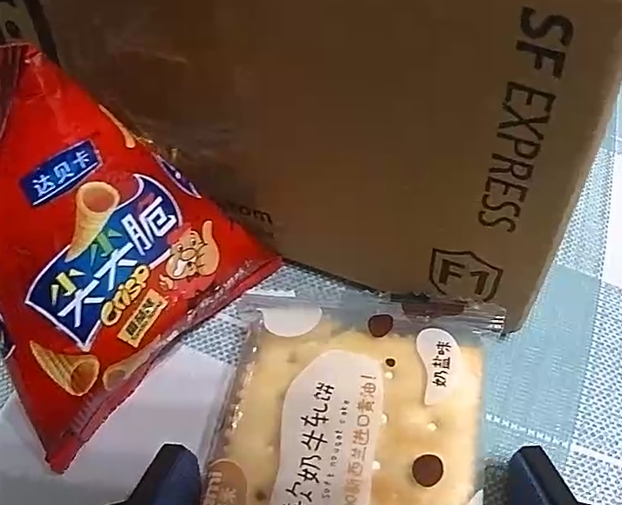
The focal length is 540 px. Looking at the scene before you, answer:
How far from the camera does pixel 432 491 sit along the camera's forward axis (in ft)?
0.33

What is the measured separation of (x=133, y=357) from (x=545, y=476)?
0.334 ft

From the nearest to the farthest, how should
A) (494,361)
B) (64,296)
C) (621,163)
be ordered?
(64,296), (494,361), (621,163)

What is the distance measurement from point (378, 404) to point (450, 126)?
6.4 cm

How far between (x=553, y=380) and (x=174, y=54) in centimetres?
14.2

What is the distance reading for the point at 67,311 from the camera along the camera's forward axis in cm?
11.6

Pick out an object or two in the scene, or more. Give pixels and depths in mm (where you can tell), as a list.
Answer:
- SF Express cardboard box (327, 101): 122 mm
- clear cracker packet (358, 460)
- red triangular crisp bag (91, 259): 116 mm

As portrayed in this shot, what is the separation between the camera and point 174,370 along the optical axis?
158 mm

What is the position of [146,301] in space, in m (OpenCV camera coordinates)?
(-0.041, 0.011, 0.128)

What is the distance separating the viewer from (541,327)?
0.16 meters

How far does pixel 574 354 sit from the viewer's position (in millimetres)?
152

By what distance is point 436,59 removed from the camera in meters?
0.10

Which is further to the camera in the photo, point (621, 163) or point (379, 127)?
point (621, 163)

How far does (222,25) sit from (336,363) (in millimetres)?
86

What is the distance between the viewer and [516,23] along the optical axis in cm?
8.7

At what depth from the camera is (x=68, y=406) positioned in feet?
0.40

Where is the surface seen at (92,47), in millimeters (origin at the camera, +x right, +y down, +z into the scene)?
(-64, -61, 141)
